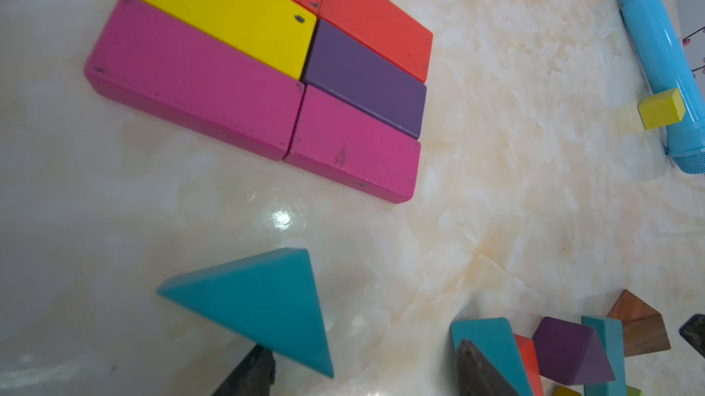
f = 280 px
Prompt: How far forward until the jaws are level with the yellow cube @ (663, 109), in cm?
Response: 26.0 centimetres

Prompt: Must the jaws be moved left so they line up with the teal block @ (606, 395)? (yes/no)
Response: no

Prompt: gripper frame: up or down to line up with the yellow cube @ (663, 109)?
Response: up

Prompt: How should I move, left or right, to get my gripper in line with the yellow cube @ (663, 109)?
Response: right

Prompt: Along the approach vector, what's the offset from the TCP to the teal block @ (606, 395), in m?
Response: 0.051 metres

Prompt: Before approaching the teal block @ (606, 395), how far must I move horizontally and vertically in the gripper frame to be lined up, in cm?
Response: right 16.8 centimetres, down 11.3 centimetres

